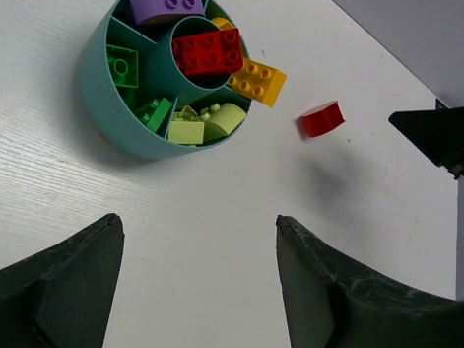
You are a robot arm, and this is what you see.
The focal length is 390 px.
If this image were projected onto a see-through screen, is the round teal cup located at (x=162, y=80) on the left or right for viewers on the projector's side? Left.
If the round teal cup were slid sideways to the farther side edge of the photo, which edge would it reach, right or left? Right.
